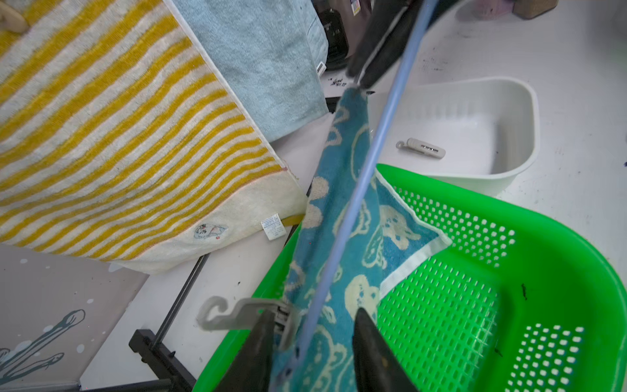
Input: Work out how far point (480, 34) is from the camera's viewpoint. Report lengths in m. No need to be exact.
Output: 0.45m
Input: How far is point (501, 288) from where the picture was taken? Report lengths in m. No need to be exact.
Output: 0.25m
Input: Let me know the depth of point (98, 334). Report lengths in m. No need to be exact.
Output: 0.51m
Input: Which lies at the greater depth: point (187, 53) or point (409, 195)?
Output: point (409, 195)
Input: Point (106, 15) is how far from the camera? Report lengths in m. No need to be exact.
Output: 0.16m
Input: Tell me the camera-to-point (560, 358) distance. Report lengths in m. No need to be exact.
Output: 0.17m
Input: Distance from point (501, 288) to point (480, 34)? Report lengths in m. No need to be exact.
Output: 0.47m
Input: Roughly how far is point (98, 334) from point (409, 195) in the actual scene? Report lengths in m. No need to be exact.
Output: 0.72m
